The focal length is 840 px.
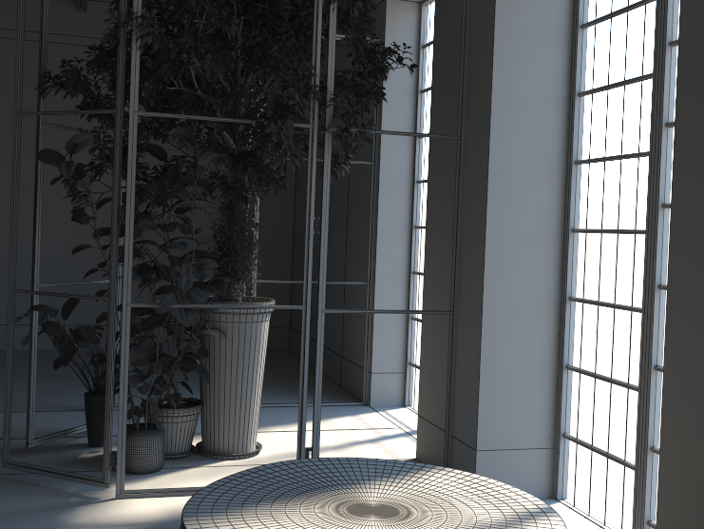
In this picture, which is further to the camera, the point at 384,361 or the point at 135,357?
the point at 135,357

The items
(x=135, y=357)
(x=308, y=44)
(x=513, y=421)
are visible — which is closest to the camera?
(x=513, y=421)

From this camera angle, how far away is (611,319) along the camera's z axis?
4829 mm

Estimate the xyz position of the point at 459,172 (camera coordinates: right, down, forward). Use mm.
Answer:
(695, -594, 5451)

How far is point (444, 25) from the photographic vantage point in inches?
229

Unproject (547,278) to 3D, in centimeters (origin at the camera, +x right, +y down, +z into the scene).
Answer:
(122, 8, 525)

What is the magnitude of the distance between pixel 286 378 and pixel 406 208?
2490mm

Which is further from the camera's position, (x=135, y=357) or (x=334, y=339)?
(x=135, y=357)

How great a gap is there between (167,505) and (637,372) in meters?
2.73

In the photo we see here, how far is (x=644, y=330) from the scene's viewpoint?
4.48 metres

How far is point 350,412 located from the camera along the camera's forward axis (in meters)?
7.56

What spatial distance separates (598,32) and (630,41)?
0.35m

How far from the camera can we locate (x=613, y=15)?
4.85 meters

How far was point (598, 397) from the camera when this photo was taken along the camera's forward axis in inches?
194

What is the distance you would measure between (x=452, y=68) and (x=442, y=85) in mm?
191

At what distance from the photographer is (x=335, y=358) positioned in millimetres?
8999

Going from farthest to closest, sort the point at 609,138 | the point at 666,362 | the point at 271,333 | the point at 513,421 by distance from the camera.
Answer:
the point at 271,333, the point at 513,421, the point at 609,138, the point at 666,362

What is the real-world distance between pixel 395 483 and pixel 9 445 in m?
2.57

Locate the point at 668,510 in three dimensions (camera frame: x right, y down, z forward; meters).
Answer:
(1.28, 0.99, 3.44)

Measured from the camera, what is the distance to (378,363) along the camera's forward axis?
7.84m

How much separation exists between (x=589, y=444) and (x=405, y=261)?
3.19 meters

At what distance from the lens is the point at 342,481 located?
4216mm

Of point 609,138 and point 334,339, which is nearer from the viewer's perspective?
point 609,138
